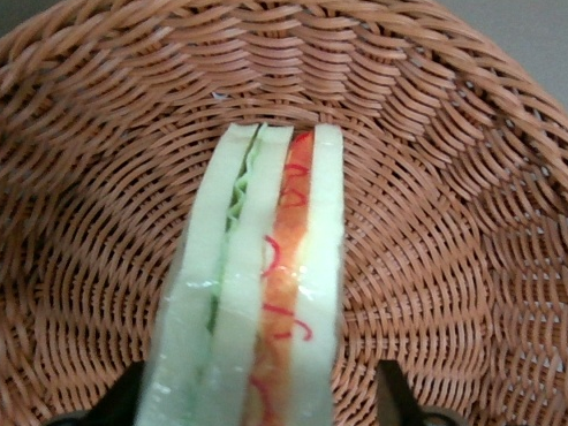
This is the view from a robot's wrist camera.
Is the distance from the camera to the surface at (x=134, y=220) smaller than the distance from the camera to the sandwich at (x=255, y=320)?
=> nope
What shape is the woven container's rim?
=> The rim is curved, like part of a circle or oval.
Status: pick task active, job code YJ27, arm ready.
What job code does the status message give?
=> The job code is YJ27.
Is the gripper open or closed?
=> It is open.
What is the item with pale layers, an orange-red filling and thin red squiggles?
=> It is a sandwich in a clear wrapper.
